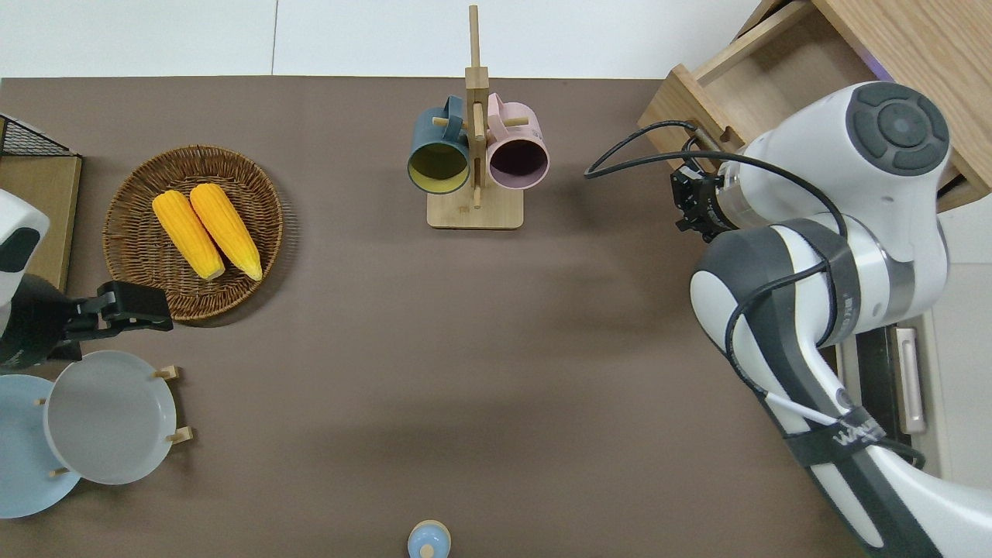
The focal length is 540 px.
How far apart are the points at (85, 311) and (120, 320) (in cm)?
3.6
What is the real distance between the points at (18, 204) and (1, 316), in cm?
7.3
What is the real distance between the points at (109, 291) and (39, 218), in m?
0.088
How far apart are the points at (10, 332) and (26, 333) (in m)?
0.012
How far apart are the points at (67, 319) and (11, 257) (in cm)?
7.9
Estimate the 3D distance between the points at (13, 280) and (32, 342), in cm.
5.8
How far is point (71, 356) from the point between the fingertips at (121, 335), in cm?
4.4
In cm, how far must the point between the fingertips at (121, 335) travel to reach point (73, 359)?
4.4
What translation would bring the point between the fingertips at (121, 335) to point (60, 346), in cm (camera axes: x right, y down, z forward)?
-4.1, 0.8, -2.2
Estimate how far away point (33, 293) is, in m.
0.384
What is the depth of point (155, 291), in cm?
47.0
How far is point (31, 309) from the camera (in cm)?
37.7
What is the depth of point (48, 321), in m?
0.391
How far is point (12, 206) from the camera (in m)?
0.345
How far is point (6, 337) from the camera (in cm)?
36.2
